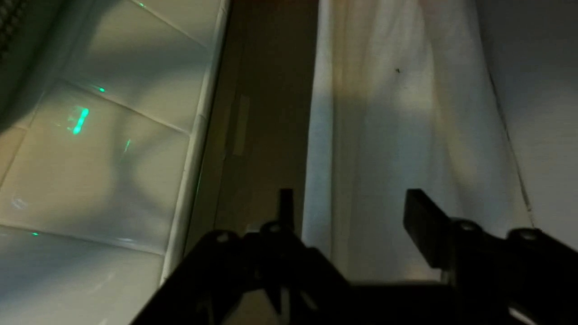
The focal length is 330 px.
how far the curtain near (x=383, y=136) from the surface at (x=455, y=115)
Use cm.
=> 29.0 centimetres
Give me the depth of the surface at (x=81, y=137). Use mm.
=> 240 millimetres
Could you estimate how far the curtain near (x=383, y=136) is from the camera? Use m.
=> 0.362 metres
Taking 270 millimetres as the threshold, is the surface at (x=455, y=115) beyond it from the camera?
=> Yes
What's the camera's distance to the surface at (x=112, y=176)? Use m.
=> 0.247 metres
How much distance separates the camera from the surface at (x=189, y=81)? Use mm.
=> 324 millimetres
